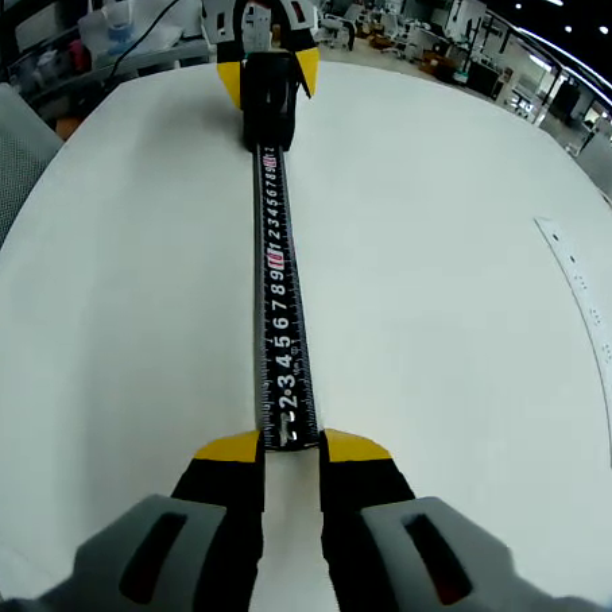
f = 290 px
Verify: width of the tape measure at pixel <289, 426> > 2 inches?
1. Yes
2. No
2
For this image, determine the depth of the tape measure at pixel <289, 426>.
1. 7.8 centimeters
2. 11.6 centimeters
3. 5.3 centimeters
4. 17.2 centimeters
2
